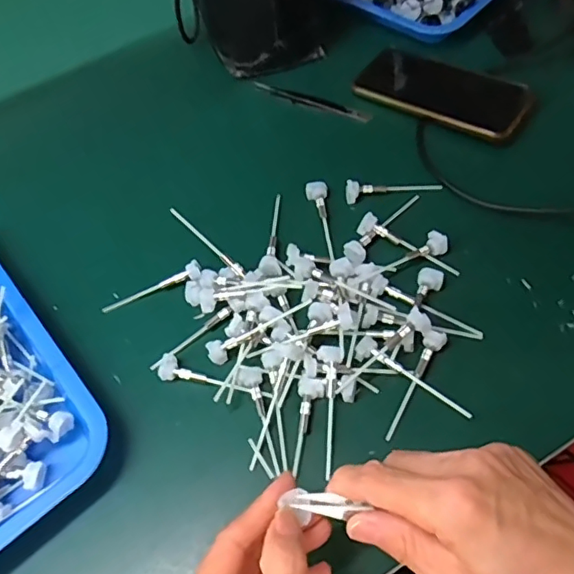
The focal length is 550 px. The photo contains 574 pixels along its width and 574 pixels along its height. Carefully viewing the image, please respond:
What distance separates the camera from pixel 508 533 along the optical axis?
0.223 metres

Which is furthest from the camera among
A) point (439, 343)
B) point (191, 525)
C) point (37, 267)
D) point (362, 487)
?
point (37, 267)

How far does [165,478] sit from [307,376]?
0.392 feet

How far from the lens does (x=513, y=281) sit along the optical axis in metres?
0.433

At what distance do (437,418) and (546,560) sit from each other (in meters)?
0.156

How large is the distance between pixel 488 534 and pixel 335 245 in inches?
10.77

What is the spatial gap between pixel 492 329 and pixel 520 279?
53mm

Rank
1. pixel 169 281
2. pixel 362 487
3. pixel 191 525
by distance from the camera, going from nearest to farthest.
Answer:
pixel 362 487, pixel 191 525, pixel 169 281

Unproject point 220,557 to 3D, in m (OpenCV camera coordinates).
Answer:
(-0.032, 0.128, 0.259)

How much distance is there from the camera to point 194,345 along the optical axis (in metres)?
0.419

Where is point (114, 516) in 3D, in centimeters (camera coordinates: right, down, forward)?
(-11.6, 15.4, 36.6)

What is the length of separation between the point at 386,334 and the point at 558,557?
0.202 m

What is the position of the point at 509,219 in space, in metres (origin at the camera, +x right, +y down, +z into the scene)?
(0.188, -0.057, 0.462)

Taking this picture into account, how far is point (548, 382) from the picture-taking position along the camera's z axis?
391 millimetres

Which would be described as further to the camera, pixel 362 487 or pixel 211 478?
pixel 211 478

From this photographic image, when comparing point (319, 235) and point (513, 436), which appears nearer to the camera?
point (513, 436)

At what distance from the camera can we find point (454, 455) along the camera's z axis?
258 millimetres

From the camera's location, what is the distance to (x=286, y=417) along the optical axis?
0.382m

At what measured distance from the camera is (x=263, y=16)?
0.525 metres

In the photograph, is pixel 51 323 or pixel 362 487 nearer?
pixel 362 487

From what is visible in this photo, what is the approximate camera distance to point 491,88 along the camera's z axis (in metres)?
0.545

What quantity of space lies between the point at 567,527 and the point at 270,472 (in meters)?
0.185

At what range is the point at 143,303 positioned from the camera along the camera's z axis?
0.444 m
